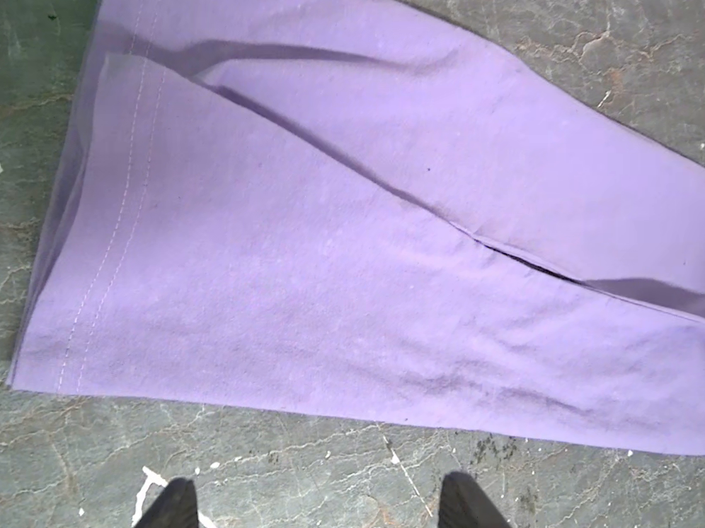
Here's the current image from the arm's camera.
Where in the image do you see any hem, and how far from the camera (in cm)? <96, 247>, 18.2 centimetres
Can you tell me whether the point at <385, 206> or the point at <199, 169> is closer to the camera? point at <199, 169>
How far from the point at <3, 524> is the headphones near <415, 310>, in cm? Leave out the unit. Not in the image.
